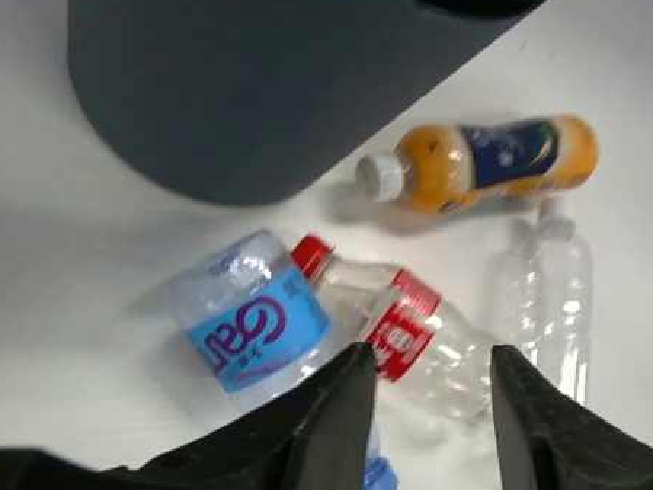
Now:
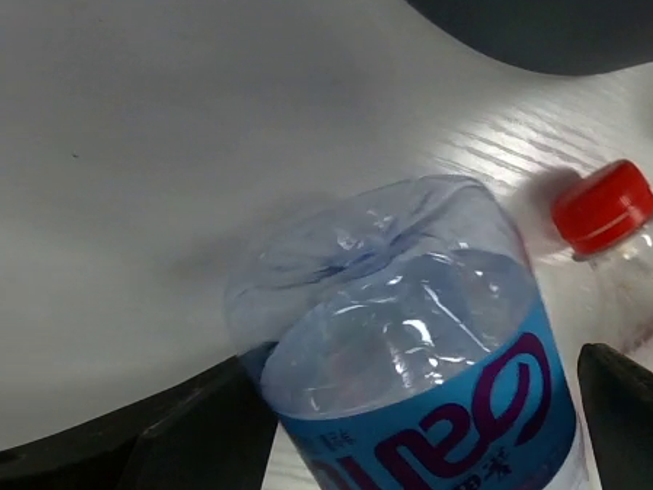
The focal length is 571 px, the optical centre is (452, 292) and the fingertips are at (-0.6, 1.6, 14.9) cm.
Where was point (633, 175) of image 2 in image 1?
[313, 239]
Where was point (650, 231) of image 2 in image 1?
[333, 263]
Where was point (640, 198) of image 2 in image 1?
[319, 248]
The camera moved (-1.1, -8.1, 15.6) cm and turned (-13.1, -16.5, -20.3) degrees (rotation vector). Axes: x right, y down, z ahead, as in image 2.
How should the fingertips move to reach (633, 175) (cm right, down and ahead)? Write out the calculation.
Match in image 1: (313, 239)
Lens distortion: small
With the camera's turn undone = (313, 239) rotated by (13.1, 16.5, 20.3) degrees = (526, 89)
Shift in x = 526 − 633 = -107 px
Pixels from centre = 526 − 452 = 74 px
Depth = (focal length × move right − pixels from centre × move ahead) / shift = (571 × (-1.1) − 74 × 15.6) / (-107) = (-628.1 − 1154.4) / (-107) = -1782.5 / (-107) = 16.7 cm
Right of the camera = (x − centre x) × depth / focal length = (633 − 452) × 16.7 / 571 = 5.3 cm
Down from the camera = (y − centre y) × depth / focal length = (175 − 292) × 16.7 / 571 = -3.4 cm
Offset = (right, down, depth) − fingertips = (5.3, -3.4, 16.7) − (-0.6, 1.6, 14.9) = (5.9, -5.0, 1.8) cm
Between the fingers? no
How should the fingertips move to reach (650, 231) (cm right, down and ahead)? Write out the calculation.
Match in image 1: (333, 263)
Lens distortion: small
With the camera's turn undone = (333, 263) rotated by (13.1, 16.5, 20.3) degrees = (537, 120)
Shift in x = 537 − 650 = -113 px
Pixels from centre = 537 − 452 = 85 px
Depth = (focal length × move right − pixels from centre × move ahead) / shift = (571 × (-1.1) − 85 × 15.6) / (-113) = (-628.1 − 1326) / (-113) = -1954.1 / (-113) = 17.3 cm
Right of the camera = (x − centre x) × depth / focal length = (650 − 452) × 17.3 / 571 = 6.0 cm
Down from the camera = (y − centre y) × depth / focal length = (231 − 292) × 17.3 / 571 = -1.8 cm
Offset = (right, down, depth) − fingertips = (6.0, -1.8, 17.3) − (-0.6, 1.6, 14.9) = (6.6, -3.4, 2.4) cm
Between the fingers? no
